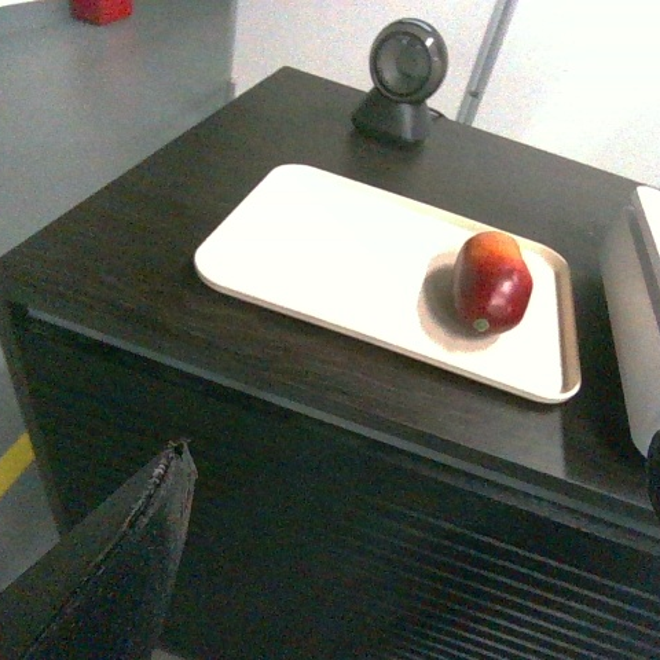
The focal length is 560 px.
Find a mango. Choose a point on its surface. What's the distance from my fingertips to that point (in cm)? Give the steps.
Where the fingertips would meet: at (415, 469), depth ≈ 10.0 cm
Mango: at (490, 281), depth ≈ 40.5 cm
Forward = object depth - fingertip depth = 40.5 - 10.0 = 30.5 cm
Right of the fingertips ≈ 8.1 cm
Down from the fingertips ≈ -6.9 cm
Distance = sqrt(forward^2 + right^2 + down^2) = sqrt(30.5^2 + 8.1^2 + (-6.9)^2) = 32.3 cm
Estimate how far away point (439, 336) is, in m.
0.423
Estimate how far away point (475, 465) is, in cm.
35.7
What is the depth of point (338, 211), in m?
0.529
